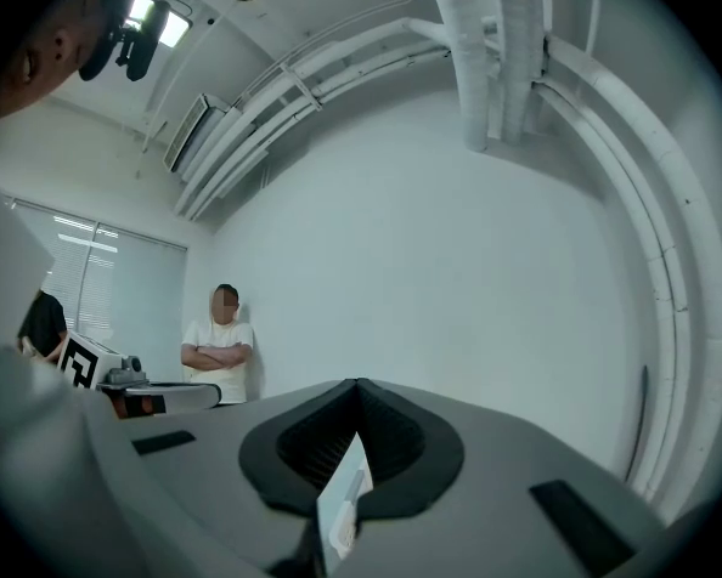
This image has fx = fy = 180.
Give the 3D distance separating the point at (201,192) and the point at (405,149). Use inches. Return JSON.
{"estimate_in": 77.5}
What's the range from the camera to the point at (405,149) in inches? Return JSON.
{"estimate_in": 34.4}
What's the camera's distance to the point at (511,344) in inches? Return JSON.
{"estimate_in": 22.4}
